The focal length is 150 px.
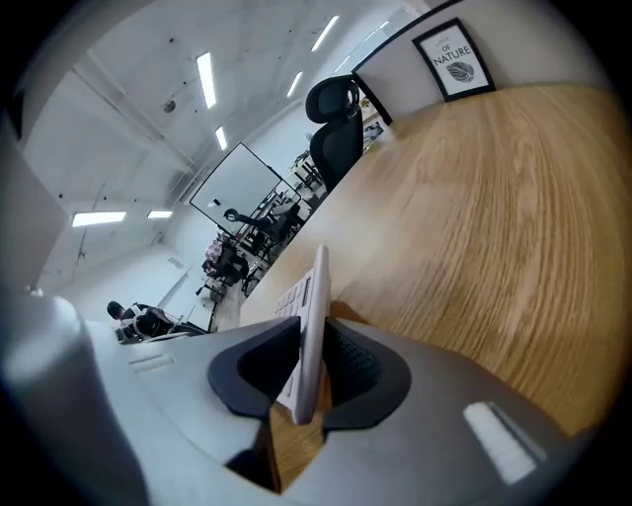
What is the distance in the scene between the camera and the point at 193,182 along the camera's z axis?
3.802 metres

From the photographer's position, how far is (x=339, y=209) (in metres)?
0.287

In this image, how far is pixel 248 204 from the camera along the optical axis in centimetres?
217.9

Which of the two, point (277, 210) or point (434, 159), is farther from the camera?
point (277, 210)

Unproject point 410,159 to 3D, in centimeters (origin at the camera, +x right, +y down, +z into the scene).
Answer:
(16.2, -15.3, 20.8)

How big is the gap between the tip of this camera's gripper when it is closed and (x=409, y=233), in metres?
0.129

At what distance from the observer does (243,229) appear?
2384mm

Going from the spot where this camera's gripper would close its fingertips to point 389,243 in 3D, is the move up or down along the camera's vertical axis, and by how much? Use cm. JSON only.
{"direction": "up", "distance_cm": 5.9}

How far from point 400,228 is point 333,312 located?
0.387ft

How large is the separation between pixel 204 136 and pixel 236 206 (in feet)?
12.024

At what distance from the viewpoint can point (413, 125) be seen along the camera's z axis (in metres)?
0.282

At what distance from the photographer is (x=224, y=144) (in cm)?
348.5

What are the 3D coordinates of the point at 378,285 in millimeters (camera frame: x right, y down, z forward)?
(60, 35, 134)

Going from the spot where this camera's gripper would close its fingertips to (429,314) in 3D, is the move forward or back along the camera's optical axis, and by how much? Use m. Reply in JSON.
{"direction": "back", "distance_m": 0.019}

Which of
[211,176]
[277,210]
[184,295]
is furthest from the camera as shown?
[184,295]

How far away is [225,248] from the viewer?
2224 mm

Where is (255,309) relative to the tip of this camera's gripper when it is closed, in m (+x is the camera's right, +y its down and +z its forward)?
(-0.120, 0.075, 0.182)

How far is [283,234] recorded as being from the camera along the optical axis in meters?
2.047

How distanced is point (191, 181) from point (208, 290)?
143.35 inches

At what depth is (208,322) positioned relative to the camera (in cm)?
349.8

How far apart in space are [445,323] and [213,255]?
2.484 meters

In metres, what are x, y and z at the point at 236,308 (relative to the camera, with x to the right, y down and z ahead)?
(-1.639, 1.245, 2.755)

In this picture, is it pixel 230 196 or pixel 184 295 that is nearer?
pixel 230 196

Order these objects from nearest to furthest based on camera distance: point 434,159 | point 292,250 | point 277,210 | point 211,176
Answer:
point 434,159, point 292,250, point 277,210, point 211,176

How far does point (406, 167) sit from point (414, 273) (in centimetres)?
18.9

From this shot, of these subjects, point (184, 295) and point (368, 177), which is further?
point (184, 295)

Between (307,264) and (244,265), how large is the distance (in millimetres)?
2644
